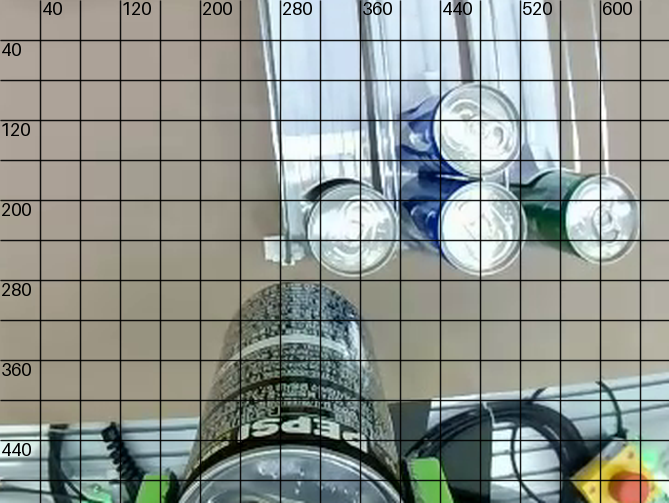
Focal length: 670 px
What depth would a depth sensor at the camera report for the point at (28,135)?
Maybe 469 millimeters.
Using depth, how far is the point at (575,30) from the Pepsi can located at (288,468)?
Around 483 millimeters, point to point.
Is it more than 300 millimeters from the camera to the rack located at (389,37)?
yes
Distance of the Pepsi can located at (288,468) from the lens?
It's about 124 millimeters away.
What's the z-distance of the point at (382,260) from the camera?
Maybe 381 millimeters.
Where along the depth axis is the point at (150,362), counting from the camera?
Somewhere near 502 millimeters.
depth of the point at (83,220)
Estimated at 482 millimeters.
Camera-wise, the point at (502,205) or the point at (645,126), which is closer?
the point at (502,205)
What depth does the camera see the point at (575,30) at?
Roughly 500 millimeters from the viewpoint.
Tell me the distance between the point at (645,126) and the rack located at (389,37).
approx 228 millimeters
